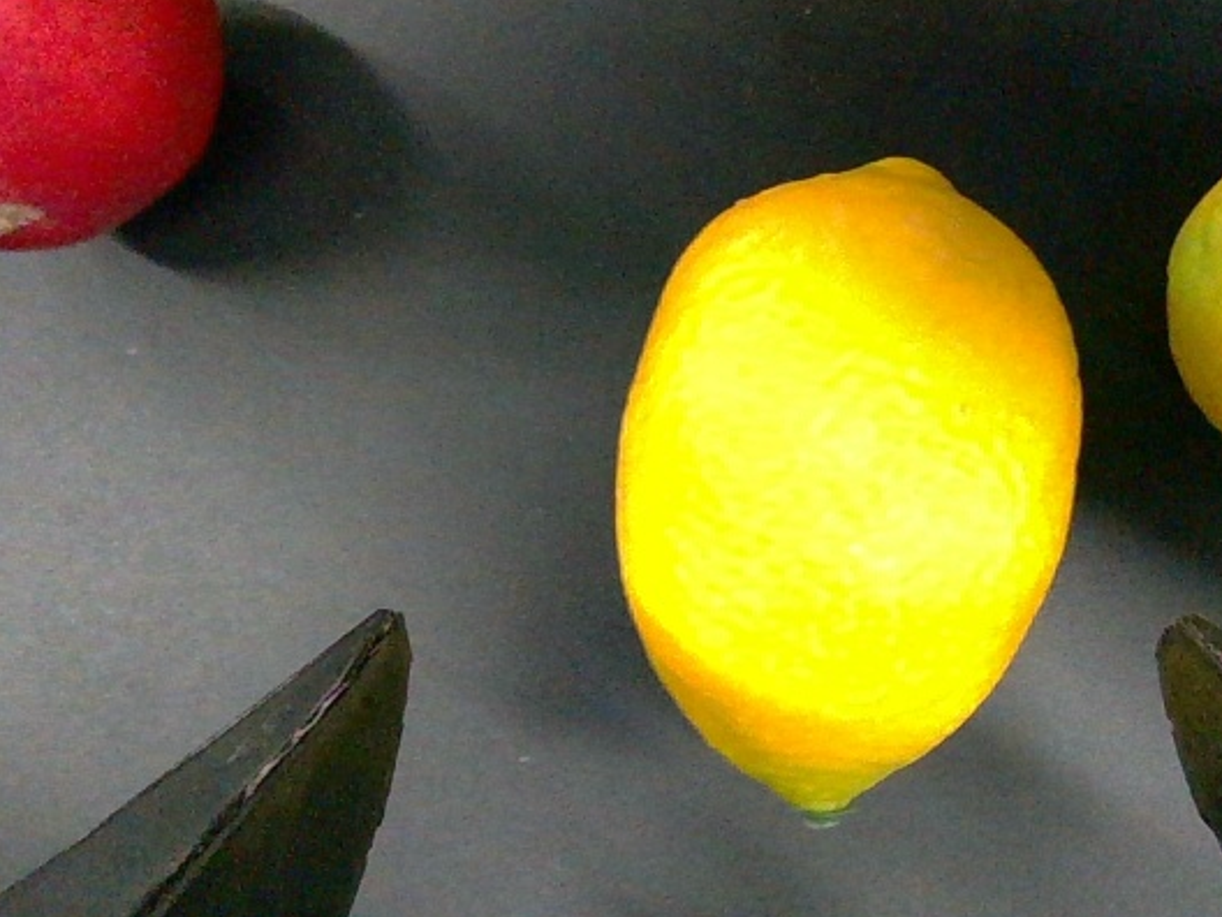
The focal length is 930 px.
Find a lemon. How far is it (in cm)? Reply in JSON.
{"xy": [852, 478], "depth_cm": 10.2}
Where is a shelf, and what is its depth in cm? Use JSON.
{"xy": [427, 457], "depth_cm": 17.6}
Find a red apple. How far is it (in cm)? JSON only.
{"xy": [65, 63], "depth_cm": 13.8}
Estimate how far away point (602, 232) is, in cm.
18.0
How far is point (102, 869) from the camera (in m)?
0.06
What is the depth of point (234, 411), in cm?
18.1
